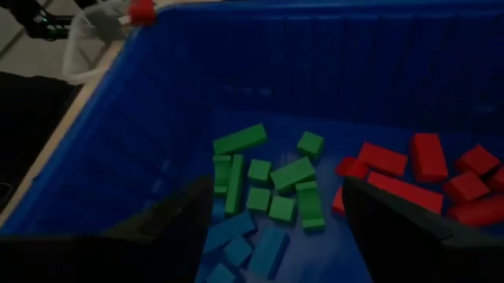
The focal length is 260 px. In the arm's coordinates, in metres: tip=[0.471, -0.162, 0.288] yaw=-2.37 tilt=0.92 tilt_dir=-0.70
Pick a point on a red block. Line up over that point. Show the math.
Red block: pixel (428, 156)
Going straight down, the gripper lands at: (282, 261)
Gap right in the image: about 0.199 m
Gap up in the image: about 0.119 m
Image right, in the arm's axes = (cos(yaw), sin(yaw)) = (cos(-2.37), sin(-2.37)) = (-0.717, -0.697)
Image up, in the arm's axes = (-sin(yaw), cos(yaw)) = (0.697, -0.717)
Move = gap right * image right + gap up * image up = 0.199 * (-0.717, -0.697) + 0.119 * (0.697, -0.717) = (-0.060, -0.224) m
New position = tip + move = (0.471, -0.162) + (-0.060, -0.224) = (0.411, -0.386) m
Length of the move = sqrt((-0.060)^2 + (-0.224)^2) = 0.232 m
Already lined up (within 0.02 m)? 0.232 >= 0.02, so no
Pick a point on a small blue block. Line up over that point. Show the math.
Small blue block: pixel (239, 248)
Going straight down, the gripper lands at: (282, 261)
Gap right in the image: about -0.057 m
Gap up in the image: about 0.015 m
Image right, in the arm's axes = (cos(yaw), sin(yaw)) = (cos(-2.37), sin(-2.37)) = (-0.717, -0.697)
Image up, in the arm's axes = (-sin(yaw), cos(yaw)) = (0.697, -0.717)
Move = gap right * image right + gap up * image up = -0.057 * (-0.717, -0.697) + 0.015 * (0.697, -0.717) = (0.051, 0.029) m
New position = tip + move = (0.471, -0.162) + (0.051, 0.029) = (0.522, -0.133) m
Length of the move = sqrt(0.051^2 + 0.029^2) = 0.059 m
Already lined up (within 0.02 m)? 0.059 >= 0.02, so no
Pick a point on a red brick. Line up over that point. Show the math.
Red brick: pixel (465, 188)
Going straight down, the gripper lands at: (282, 261)
Gap right in the image: about 0.226 m
Gap up in the image: about 0.072 m
Image right, in the arm's axes = (cos(yaw), sin(yaw)) = (cos(-2.37), sin(-2.37)) = (-0.717, -0.697)
Image up, in the arm's axes = (-sin(yaw), cos(yaw)) = (0.697, -0.717)
Move = gap right * image right + gap up * image up = 0.226 * (-0.717, -0.697) + 0.072 * (0.697, -0.717) = (-0.112, -0.209) m
New position = tip + move = (0.471, -0.162) + (-0.112, -0.209) = (0.359, -0.371) m
Length of the move = sqrt((-0.112)^2 + (-0.209)^2) = 0.237 m
Already lined up (within 0.02 m)? 0.237 >= 0.02, so no
